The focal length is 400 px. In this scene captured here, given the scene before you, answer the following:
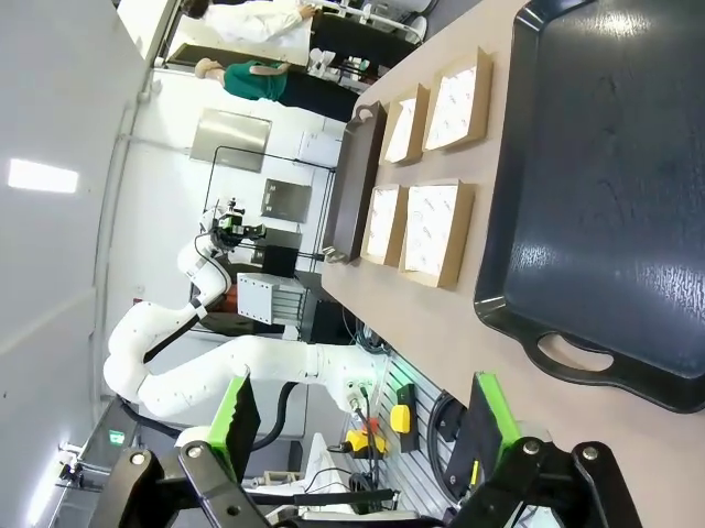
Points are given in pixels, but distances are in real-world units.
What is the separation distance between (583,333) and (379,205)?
0.522m

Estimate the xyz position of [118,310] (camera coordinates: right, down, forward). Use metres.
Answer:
(-2.640, 0.421, 3.944)

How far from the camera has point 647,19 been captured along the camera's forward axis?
0.234 meters

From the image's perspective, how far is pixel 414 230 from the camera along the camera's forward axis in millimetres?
600

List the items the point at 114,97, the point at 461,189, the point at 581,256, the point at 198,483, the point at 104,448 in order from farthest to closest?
the point at 104,448 → the point at 114,97 → the point at 461,189 → the point at 581,256 → the point at 198,483

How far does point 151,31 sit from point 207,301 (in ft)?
13.038

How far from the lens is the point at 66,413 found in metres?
2.970

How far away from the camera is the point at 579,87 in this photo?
323 millimetres

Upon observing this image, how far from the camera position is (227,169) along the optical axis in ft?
13.596

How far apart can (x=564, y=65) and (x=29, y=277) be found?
3134 mm

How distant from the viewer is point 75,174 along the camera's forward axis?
266.2cm

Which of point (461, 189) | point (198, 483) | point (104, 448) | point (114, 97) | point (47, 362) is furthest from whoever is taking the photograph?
point (104, 448)

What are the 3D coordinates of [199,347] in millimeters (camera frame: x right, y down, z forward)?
(-1734, 834, 4239)

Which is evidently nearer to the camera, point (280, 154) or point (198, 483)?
point (198, 483)

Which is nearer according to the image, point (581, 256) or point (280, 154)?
point (581, 256)

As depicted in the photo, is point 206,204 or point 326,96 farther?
point 206,204

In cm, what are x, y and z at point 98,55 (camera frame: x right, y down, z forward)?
(-206.4, -176.6, 242.0)

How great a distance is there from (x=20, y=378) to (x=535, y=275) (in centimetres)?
318.4

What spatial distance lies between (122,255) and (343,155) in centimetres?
373.5

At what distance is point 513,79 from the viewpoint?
15.67 inches

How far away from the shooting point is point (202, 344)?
4245mm

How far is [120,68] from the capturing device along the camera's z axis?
296.6 cm

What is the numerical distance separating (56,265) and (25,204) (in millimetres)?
797
